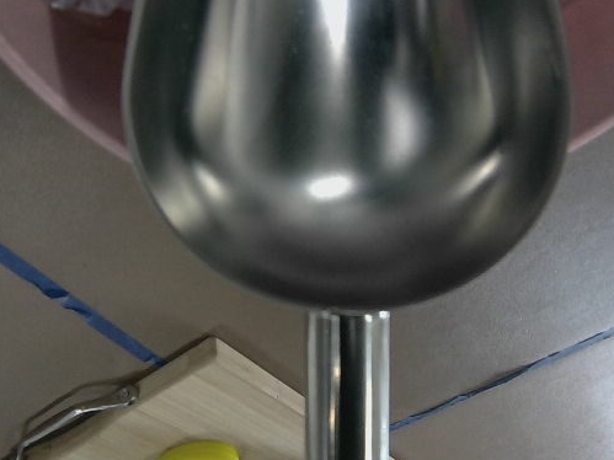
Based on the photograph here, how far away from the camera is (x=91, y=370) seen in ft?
1.113

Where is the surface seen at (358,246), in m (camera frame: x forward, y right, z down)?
(0.114, 0.010, 0.003)

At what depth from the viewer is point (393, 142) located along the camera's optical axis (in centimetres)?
12.1

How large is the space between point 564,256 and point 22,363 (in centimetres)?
32.8

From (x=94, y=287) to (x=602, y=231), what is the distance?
0.292 meters

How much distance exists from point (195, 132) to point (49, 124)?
0.464ft

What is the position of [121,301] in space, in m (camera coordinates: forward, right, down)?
(0.306, -0.101, 0.039)

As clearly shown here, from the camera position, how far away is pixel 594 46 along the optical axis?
0.178m

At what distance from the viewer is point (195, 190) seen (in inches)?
4.70

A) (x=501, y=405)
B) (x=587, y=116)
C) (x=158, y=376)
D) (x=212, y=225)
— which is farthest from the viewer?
(x=501, y=405)

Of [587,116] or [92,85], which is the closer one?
[92,85]

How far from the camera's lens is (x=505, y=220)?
0.400 ft

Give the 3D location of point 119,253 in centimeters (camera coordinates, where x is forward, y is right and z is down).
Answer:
(28.4, -9.4, 1.2)

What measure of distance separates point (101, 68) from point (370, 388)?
0.328ft

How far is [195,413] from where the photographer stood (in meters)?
0.359

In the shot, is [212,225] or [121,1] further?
[121,1]

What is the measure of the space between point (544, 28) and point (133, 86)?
9.0 centimetres

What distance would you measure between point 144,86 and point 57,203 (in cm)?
16.0

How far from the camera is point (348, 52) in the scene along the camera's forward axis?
0.402 feet

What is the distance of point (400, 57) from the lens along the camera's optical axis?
12.5cm

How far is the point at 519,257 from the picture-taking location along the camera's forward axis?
34.5 centimetres

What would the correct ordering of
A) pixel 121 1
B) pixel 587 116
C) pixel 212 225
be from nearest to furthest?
pixel 212 225
pixel 121 1
pixel 587 116

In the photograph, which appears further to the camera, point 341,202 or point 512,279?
point 512,279
